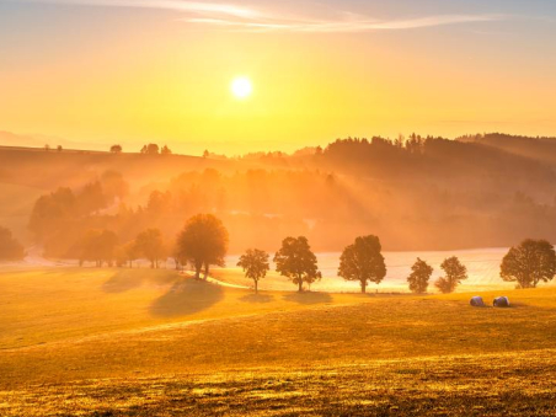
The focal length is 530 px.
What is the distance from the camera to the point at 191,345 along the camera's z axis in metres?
50.3

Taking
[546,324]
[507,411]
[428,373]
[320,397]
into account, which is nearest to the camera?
[507,411]

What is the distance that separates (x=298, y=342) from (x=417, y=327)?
1288 centimetres

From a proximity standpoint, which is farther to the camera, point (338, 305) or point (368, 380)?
point (338, 305)

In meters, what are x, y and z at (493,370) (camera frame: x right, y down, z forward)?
(12.09, 9.11, 29.29)

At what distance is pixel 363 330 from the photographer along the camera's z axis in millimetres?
53532

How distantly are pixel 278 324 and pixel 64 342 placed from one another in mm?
22923

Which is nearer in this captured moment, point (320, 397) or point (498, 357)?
point (320, 397)

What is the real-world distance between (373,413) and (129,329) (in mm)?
50354

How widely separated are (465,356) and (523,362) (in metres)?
5.87

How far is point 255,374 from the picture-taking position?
109 ft

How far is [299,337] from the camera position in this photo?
51.2 metres

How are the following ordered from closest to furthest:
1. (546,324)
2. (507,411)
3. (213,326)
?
(507,411)
(546,324)
(213,326)

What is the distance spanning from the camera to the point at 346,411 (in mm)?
22805

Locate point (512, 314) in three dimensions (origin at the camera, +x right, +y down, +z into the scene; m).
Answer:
(25.85, 11.71, 57.63)

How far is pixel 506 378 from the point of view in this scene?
27097mm

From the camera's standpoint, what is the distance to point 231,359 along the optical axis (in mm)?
42634

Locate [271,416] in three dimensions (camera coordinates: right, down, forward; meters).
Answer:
(-0.28, 8.87, 22.51)

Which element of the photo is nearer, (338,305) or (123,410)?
(123,410)

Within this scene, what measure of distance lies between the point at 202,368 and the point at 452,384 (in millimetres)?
19302

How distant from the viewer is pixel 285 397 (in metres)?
25.6

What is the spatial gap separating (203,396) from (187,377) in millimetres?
7208

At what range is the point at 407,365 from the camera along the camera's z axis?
33063 millimetres
